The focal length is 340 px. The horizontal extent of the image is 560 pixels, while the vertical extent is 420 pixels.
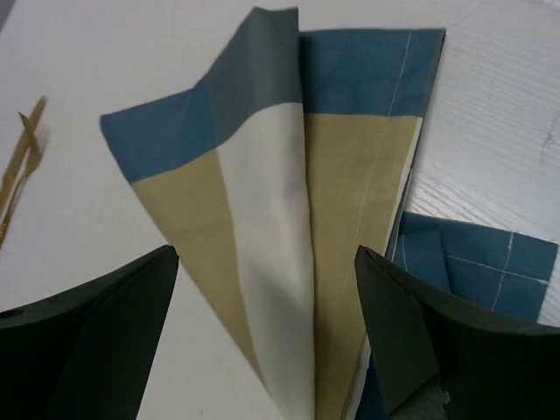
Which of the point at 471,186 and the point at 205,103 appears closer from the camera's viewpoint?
the point at 471,186

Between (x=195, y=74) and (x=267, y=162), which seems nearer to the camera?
(x=267, y=162)

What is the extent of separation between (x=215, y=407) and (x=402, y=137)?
0.233 m

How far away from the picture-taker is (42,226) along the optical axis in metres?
0.386

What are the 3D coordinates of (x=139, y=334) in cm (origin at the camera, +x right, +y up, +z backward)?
(-4.5, -3.8, -10.8)

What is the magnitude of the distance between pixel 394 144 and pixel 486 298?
102 mm

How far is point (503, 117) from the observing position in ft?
0.651

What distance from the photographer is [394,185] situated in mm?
204

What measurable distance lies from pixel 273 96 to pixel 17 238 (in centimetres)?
38.0

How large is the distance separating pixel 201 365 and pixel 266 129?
0.611 ft

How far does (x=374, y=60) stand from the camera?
0.741ft

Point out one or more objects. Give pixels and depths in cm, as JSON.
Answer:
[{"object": "placemat", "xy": [280, 201], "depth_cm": 21.4}]

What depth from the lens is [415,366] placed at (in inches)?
3.32

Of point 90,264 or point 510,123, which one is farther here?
point 90,264

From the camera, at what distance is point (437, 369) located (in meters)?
0.072

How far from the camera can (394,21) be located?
235mm

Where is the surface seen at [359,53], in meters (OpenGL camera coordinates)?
(0.054, 0.110, -0.231)

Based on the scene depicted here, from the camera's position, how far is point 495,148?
0.650ft
